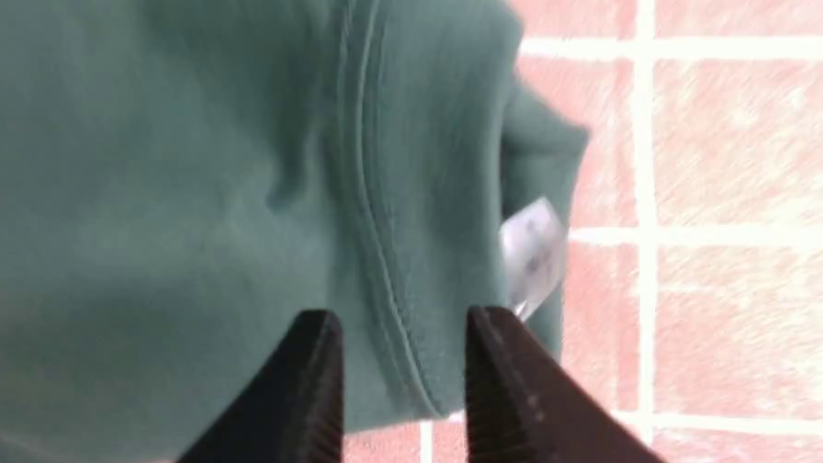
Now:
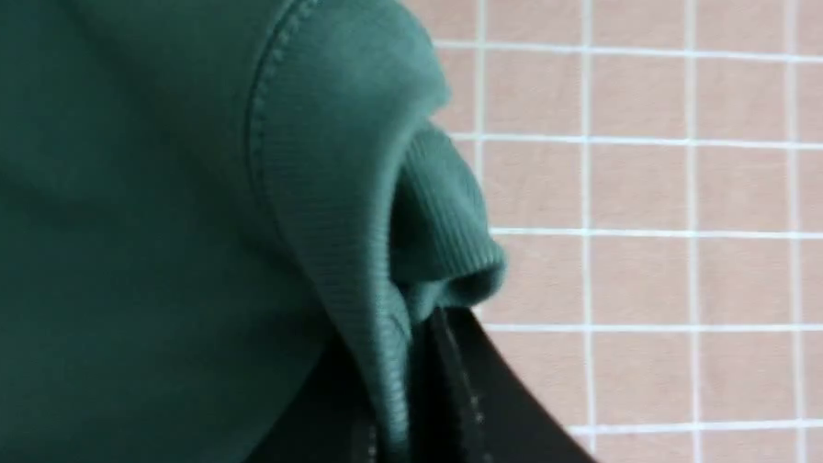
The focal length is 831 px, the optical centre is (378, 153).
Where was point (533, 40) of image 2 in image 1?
out of view
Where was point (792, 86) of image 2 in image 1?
out of view
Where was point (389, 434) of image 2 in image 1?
on the gripper
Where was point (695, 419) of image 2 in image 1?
out of view
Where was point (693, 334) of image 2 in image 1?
out of view
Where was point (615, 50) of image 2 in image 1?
out of view
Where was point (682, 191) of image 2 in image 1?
out of view
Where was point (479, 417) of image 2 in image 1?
on the gripper
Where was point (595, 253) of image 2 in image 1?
out of view
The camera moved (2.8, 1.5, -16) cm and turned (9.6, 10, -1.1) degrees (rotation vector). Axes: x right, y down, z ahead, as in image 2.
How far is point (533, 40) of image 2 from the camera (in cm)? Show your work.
Match in image 1: out of view, so can't triangulate
Depth by eye ≈ 36.3 cm
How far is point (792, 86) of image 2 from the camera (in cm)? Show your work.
Match in image 1: out of view, so can't triangulate
Depth by eye ≈ 37.7 cm
